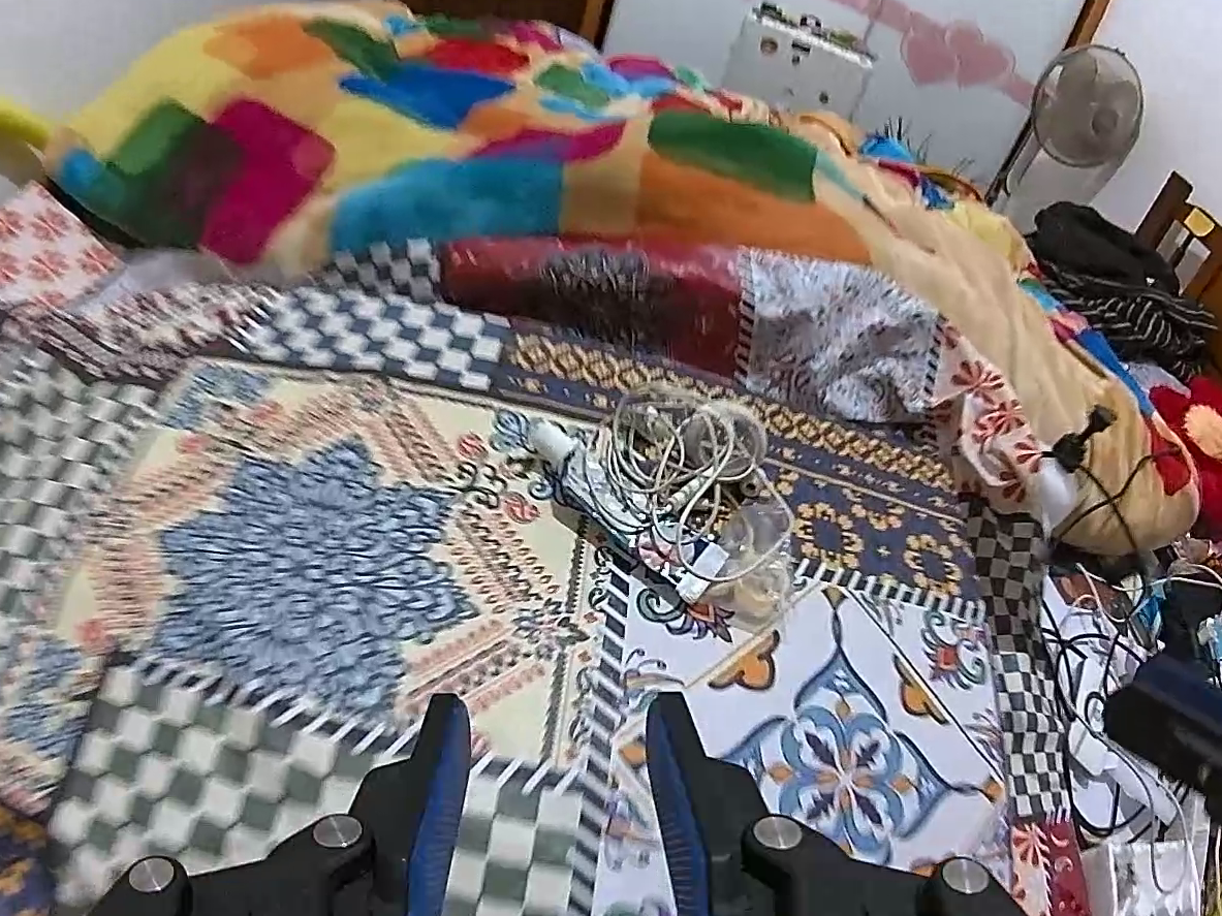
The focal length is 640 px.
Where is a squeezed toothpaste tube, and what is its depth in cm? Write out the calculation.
Pixel: (688, 561)
Edges: (529, 435), (715, 579)
Span in the image = sqrt((715 - 529)**2 + (579 - 435)**2) = 235 px
Actual span ~ 10.4 cm
Distance from the camera = focal length * actual span / span in the image = 640 * 10.4 / 235 = 28.3 cm
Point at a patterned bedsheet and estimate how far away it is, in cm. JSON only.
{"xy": [107, 583], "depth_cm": 21.7}
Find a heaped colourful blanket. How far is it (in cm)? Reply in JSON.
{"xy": [298, 136], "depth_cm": 42.9}
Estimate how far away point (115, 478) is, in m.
0.246
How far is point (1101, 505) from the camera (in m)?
0.424
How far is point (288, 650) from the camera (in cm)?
21.9
